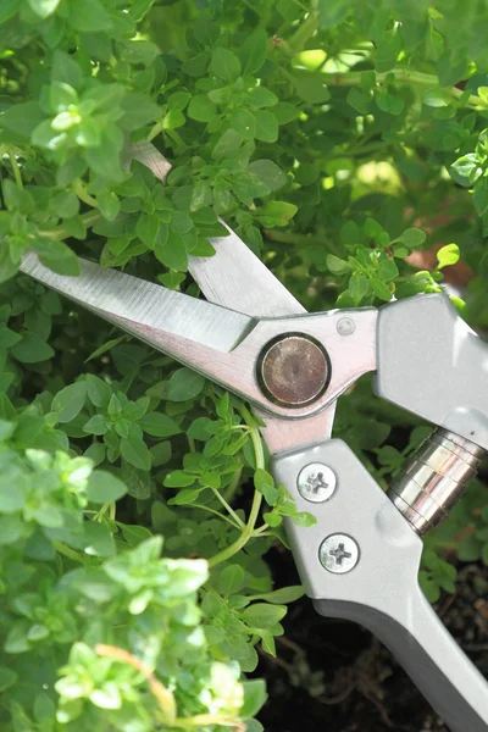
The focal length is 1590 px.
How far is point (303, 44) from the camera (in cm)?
34.0
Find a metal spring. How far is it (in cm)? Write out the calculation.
Location: (434, 478)
Endpoints: (406, 519), (464, 438)
Span in pixels = sqrt((464 - 406)^2 + (519 - 438)^2) = 100 px
Actual span ≈ 2.0 cm
Distance = focal length * actual span / span in pixels = 1590 * 2.0 / 100 = 31.8 cm
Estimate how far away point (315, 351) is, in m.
0.310
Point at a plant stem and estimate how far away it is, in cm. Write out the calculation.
Location: (255, 498)
Endpoints: (229, 558), (248, 410)
Span in pixels = sqrt((248 - 229)^2 + (558 - 410)^2) = 149 px
Actual span ≈ 2.9 cm
Distance = focal length * actual span / span in pixels = 1590 * 2.9 / 149 = 30.9 cm
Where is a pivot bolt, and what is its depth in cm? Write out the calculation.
Location: (293, 370)
Endpoints: (278, 403), (309, 336)
Span in pixels = sqrt((309 - 278)^2 + (403 - 336)^2) = 74 px
Actual span ≈ 1.4 cm
Distance = focal length * actual span / span in pixels = 1590 * 1.4 / 74 = 30.1 cm
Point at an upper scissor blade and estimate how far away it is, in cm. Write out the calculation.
Location: (145, 305)
Endpoints: (21, 266), (245, 334)
Span in pixels = sqrt((245 - 21)^2 + (334 - 266)^2) = 234 px
Actual span ≈ 4.5 cm
Distance = focal length * actual span / span in pixels = 1590 * 4.5 / 234 = 30.6 cm
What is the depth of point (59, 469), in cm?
25.9
